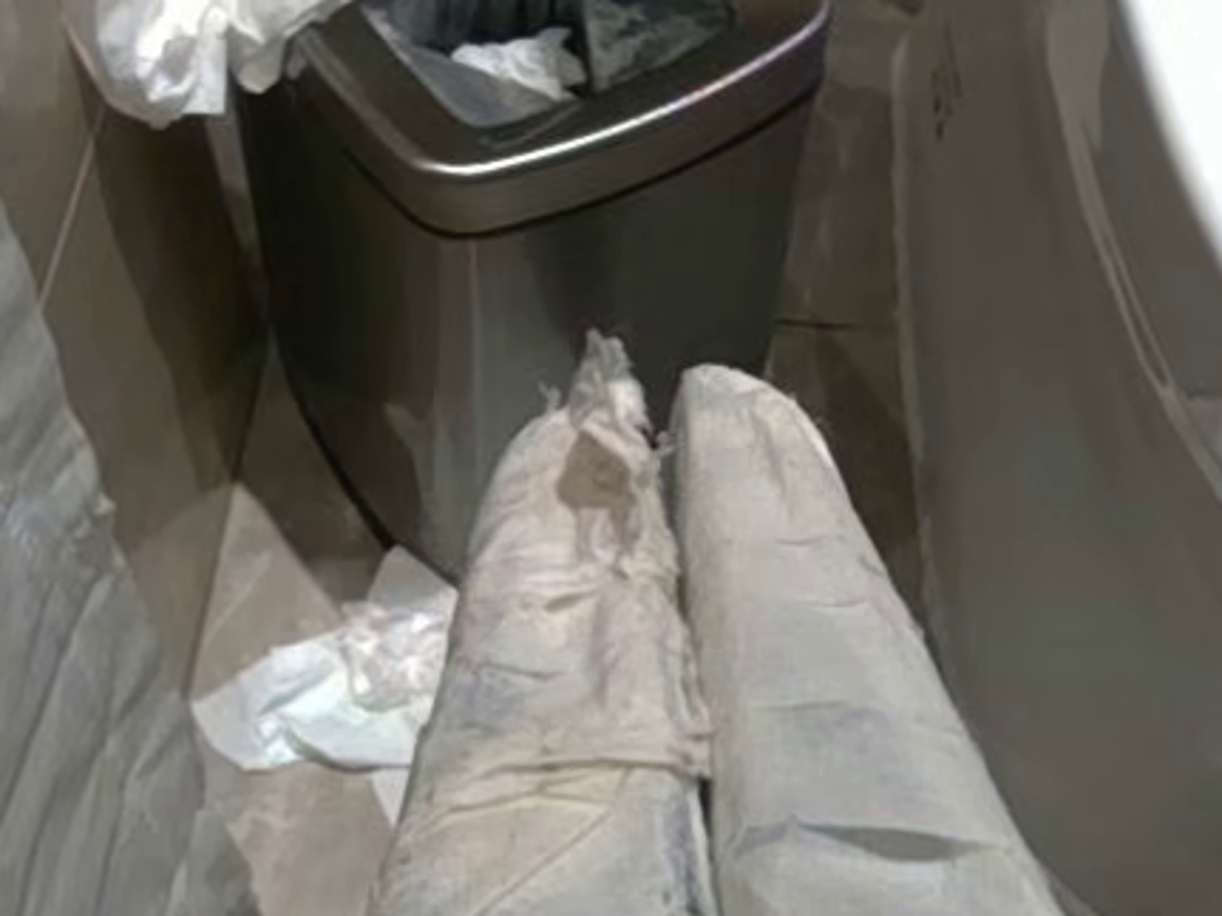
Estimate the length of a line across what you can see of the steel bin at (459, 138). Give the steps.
Physical size ~ 21.8 cm
Edge pixels: (247, 164), (818, 95)
Apparent size = sqrt((818 - 247)**2 + (164 - 95)**2) = 575 px
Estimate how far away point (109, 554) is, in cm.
36.5
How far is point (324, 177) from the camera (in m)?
0.68
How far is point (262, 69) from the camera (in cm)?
67.4
